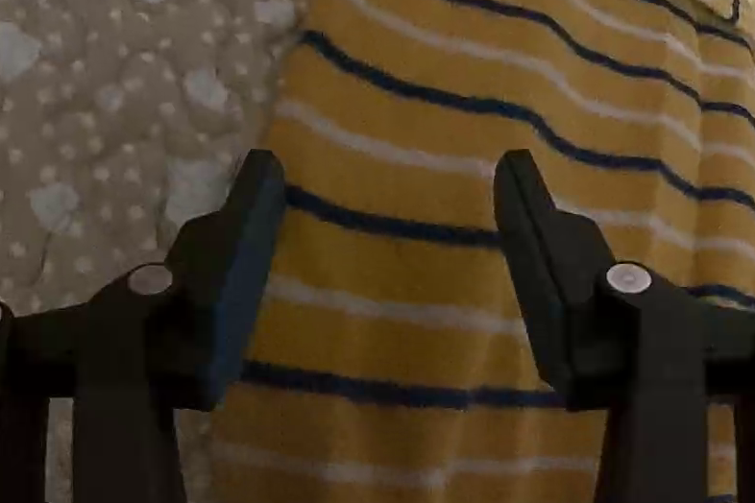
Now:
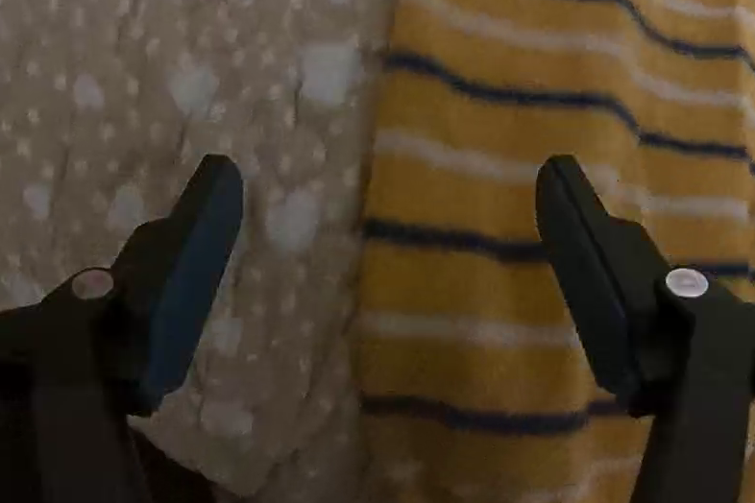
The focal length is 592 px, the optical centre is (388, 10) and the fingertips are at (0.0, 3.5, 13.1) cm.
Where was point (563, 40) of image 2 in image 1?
[458, 154]
